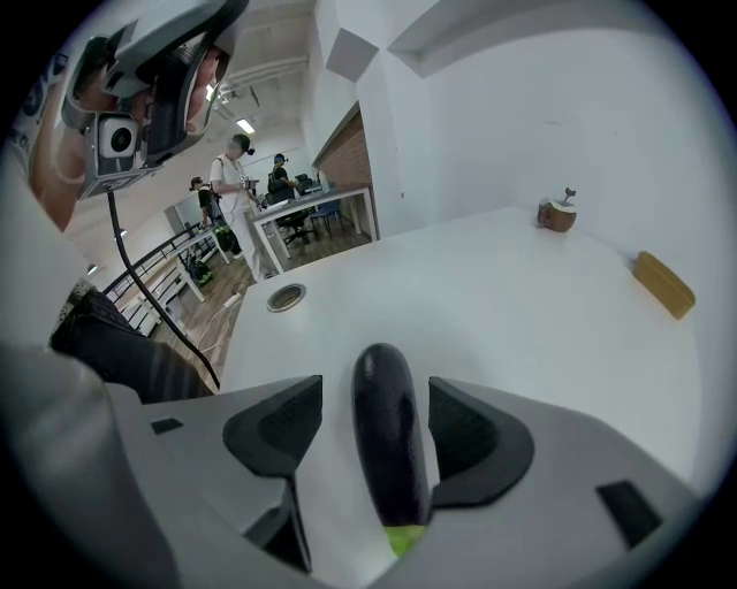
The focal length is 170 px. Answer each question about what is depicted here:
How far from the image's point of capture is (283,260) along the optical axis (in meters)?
2.336

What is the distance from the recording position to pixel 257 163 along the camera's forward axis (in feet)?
13.027

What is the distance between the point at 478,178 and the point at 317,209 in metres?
2.510

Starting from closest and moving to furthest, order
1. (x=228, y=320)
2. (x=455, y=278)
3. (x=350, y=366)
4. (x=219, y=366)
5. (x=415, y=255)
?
(x=350, y=366) < (x=455, y=278) < (x=415, y=255) < (x=219, y=366) < (x=228, y=320)

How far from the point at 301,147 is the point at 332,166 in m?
2.725

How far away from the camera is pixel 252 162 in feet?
12.811

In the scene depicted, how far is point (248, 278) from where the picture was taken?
7.172 feet

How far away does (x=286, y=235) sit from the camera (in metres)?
2.957

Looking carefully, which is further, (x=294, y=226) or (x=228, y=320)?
(x=294, y=226)

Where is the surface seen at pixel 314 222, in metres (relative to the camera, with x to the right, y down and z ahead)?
(-1.181, -1.508, 3.434)

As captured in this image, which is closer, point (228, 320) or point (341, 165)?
point (228, 320)

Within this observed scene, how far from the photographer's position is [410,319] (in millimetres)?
191

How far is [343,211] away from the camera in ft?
10.521

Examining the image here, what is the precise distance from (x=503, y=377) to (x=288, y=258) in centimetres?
274.3

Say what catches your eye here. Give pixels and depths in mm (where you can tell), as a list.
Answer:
- round cable grommet [286, 298]
- dark purple eggplant [390, 438]: 70 mm
- tan tray [667, 284]
- white table [495, 289]: 202 mm

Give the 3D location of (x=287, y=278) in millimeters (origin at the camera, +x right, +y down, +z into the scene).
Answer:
(-157, -28, 307)

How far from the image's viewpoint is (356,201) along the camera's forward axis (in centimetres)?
228.3

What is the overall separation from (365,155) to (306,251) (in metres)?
1.564
